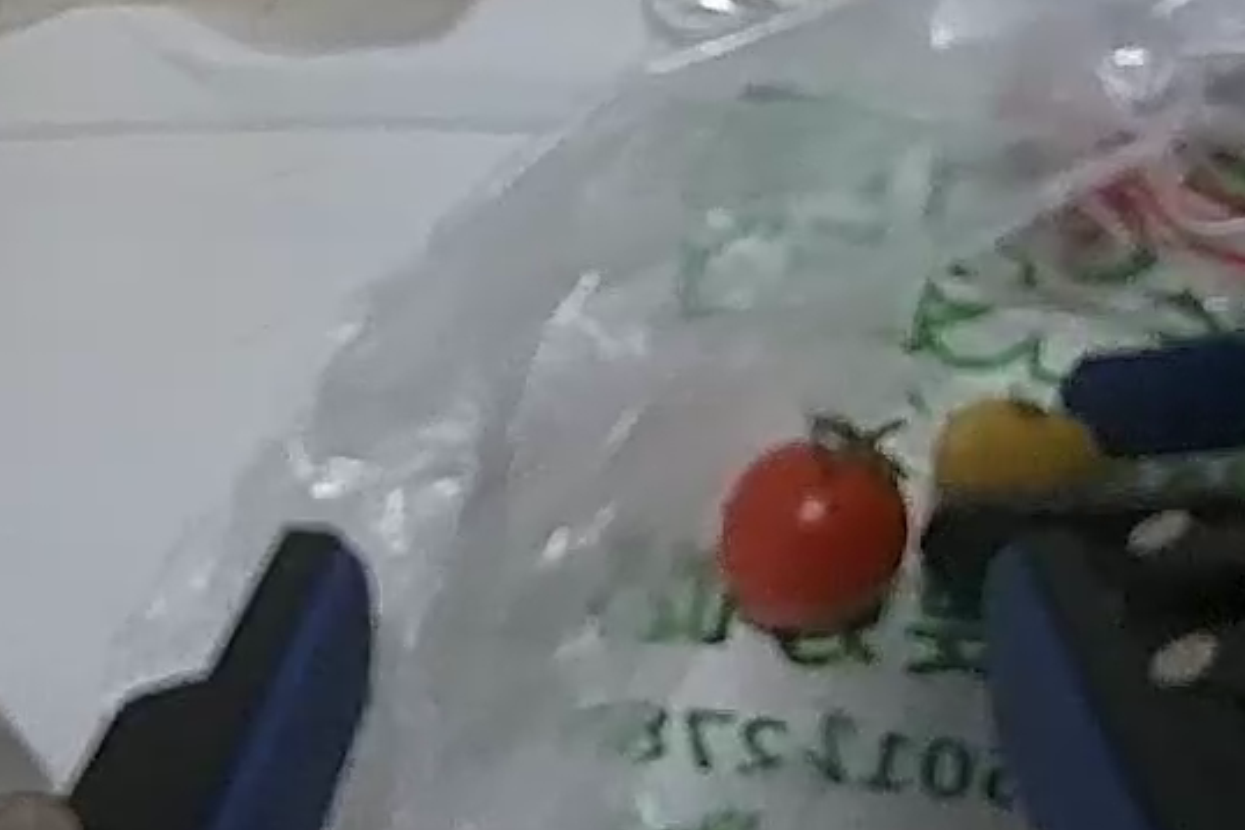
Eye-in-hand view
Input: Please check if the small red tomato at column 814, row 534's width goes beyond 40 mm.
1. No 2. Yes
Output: 1. No
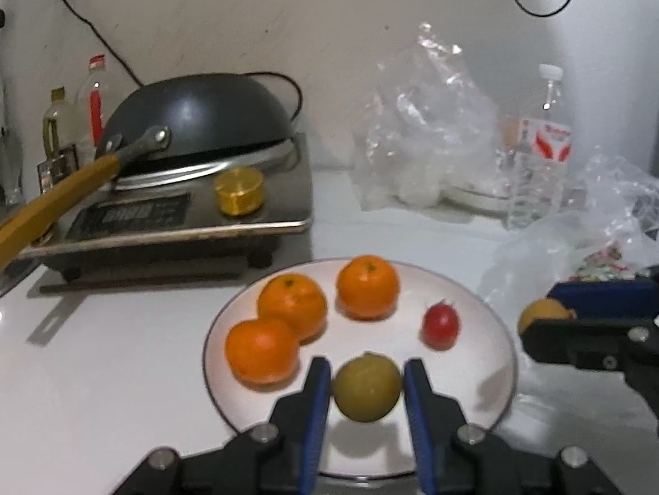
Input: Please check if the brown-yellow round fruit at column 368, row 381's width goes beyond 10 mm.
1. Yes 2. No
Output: 1. Yes
